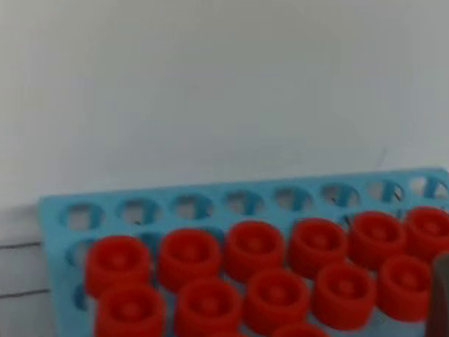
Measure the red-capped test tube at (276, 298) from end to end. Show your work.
True size ≈ 3.2 cm
Edges: (244, 324), (302, 279)
Apparent size = √((302 - 244)² + (324 - 279)²) = 73 px
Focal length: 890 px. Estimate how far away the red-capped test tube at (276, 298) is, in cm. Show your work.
Distance = focal length · true size / apparent size = 890 · 3.2 / 73 = 39.0 cm
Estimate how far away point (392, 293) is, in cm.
40.4
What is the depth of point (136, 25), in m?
0.52
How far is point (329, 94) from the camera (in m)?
0.59
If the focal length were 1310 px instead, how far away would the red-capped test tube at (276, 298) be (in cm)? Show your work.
Distance = focal length · true size / apparent size = 1310 · 3.2 / 73 = 57.4 cm
